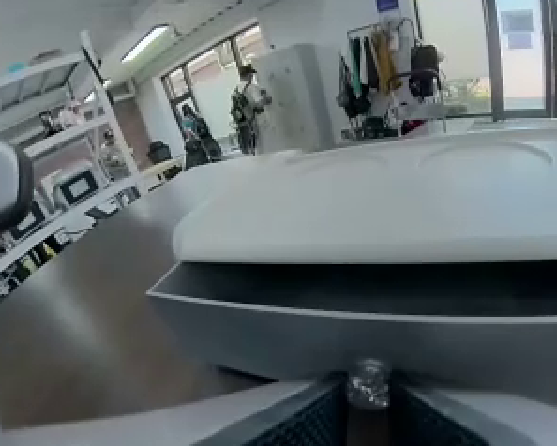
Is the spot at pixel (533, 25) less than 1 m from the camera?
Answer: no
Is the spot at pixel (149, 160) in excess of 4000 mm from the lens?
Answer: yes
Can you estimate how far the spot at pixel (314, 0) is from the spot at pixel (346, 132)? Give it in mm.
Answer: 2053 mm
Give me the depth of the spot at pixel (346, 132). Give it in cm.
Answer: 429.7 cm
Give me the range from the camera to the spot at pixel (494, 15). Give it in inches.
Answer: 97.5 in
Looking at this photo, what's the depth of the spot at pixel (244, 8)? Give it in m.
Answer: 4.205 m
